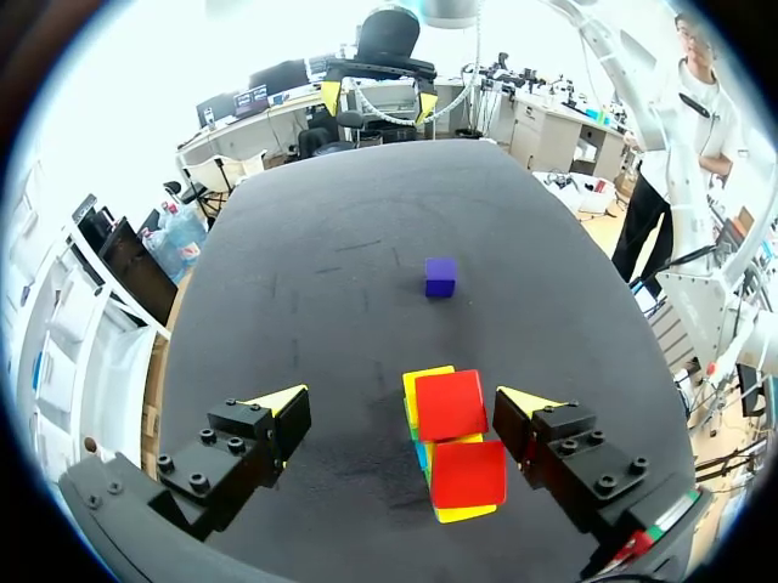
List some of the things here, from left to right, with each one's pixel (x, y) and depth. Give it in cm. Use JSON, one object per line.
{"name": "plastic water bottle", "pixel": [196, 226], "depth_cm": 136.9}
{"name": "beige chair", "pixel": [219, 174], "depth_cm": 123.2}
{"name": "black office chair", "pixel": [310, 140], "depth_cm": 174.0}
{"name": "black office chair", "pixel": [354, 120], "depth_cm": 145.8}
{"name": "purple cube", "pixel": [440, 272], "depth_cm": 26.7}
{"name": "red cube", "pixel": [449, 406], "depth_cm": 10.5}
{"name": "red cube", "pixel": [463, 475], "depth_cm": 8.5}
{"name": "white cabinet", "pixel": [545, 137], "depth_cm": 137.3}

